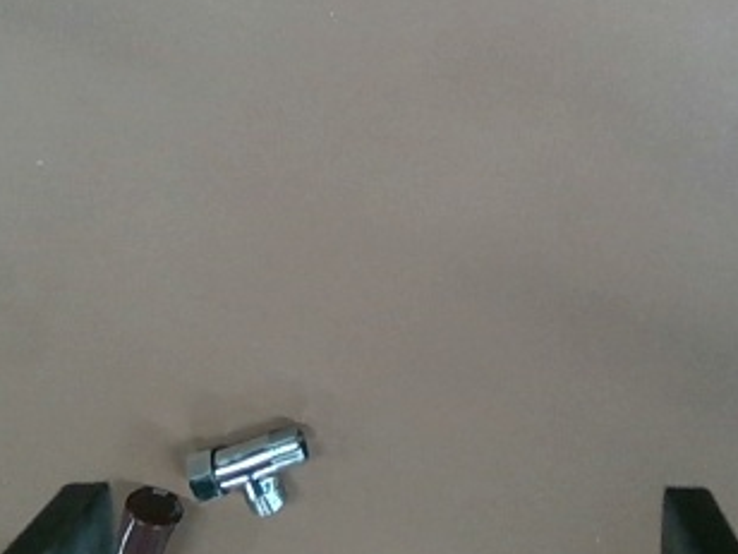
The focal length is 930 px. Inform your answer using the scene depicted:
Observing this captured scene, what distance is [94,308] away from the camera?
0.469 metres

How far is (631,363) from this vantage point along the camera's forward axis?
46.5cm

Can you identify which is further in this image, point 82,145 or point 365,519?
point 365,519

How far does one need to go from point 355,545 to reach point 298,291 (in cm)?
14.6

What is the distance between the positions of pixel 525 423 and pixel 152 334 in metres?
0.193

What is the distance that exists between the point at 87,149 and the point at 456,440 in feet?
0.758

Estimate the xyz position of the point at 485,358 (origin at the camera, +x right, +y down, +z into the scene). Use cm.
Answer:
(5.9, 4.0, 46.8)

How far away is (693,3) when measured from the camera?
15.83 inches

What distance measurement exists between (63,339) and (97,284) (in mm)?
35

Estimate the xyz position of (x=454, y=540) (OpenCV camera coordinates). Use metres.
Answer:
(0.046, 0.139, 0.506)

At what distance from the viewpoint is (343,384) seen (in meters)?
0.477

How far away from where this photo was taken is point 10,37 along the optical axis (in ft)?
1.391

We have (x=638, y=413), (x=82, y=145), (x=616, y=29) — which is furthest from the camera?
(x=638, y=413)

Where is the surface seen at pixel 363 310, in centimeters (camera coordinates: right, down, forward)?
(-0.2, 1.6, 46.2)

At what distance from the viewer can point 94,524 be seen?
0.504 ft

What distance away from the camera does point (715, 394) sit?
0.469 metres

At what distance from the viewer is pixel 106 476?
0.502 meters

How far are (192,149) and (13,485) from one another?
0.675 feet

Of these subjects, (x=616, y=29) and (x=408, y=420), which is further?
(x=408, y=420)

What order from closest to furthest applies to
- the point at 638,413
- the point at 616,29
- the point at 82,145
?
the point at 616,29
the point at 82,145
the point at 638,413

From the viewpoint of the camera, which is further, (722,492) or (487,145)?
(722,492)

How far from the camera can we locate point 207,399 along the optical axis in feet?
1.586

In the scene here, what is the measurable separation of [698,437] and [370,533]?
17.9 cm
